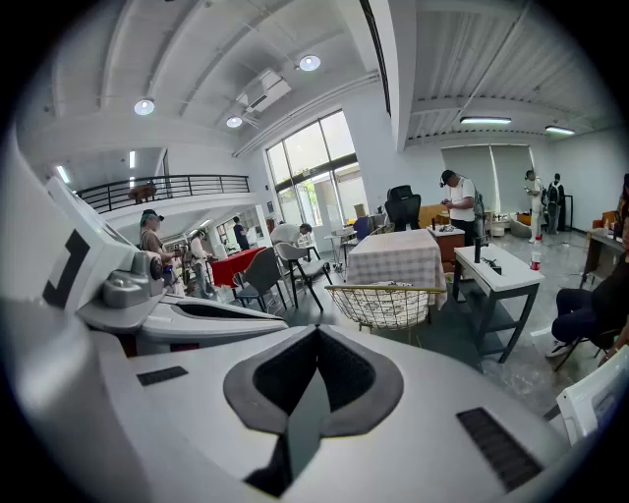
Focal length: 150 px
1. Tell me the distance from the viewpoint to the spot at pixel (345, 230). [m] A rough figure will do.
2.0
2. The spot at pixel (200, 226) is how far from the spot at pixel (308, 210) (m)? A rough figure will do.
5.0
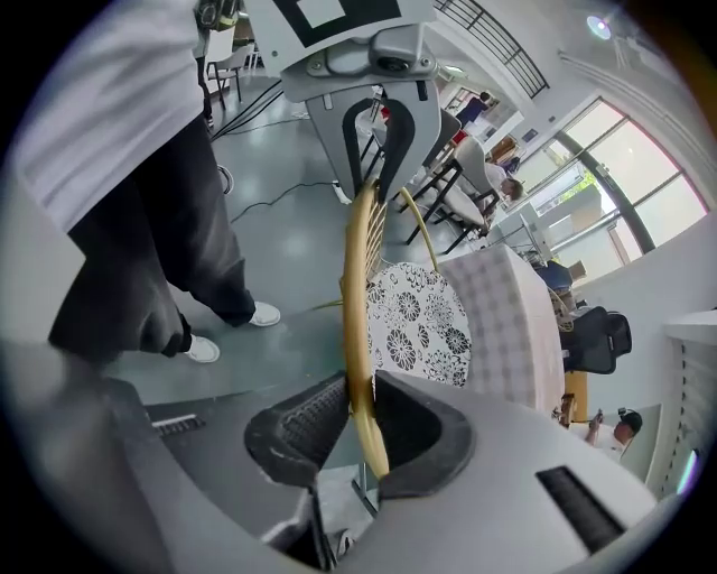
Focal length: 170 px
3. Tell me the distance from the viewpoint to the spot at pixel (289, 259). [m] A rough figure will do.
0.9
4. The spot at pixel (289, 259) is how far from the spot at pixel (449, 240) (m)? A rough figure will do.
1.5
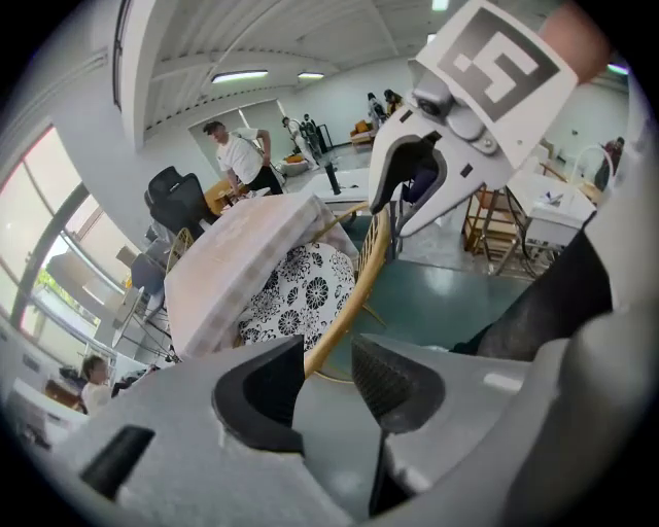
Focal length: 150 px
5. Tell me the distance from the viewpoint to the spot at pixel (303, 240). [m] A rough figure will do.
0.5
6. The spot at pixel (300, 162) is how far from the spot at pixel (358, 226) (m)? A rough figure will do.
4.6
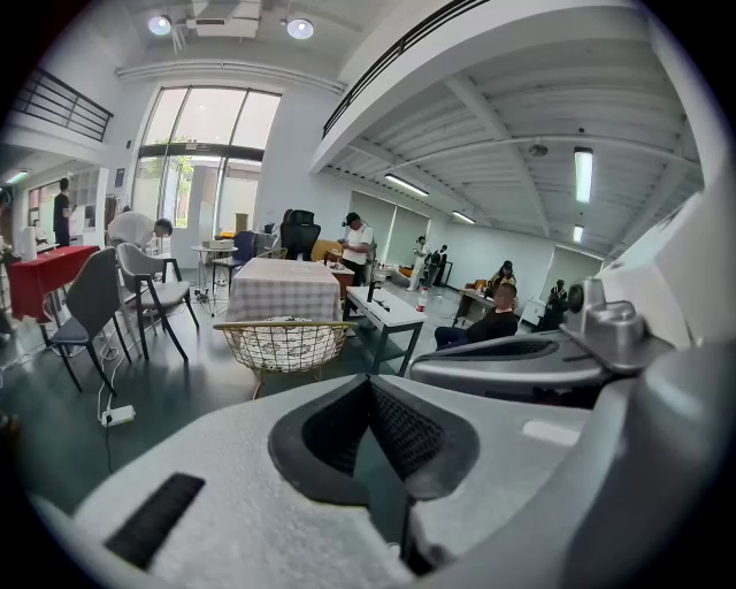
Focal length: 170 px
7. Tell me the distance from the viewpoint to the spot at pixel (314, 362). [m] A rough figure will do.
0.6
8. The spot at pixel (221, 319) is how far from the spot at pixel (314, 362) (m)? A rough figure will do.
1.6
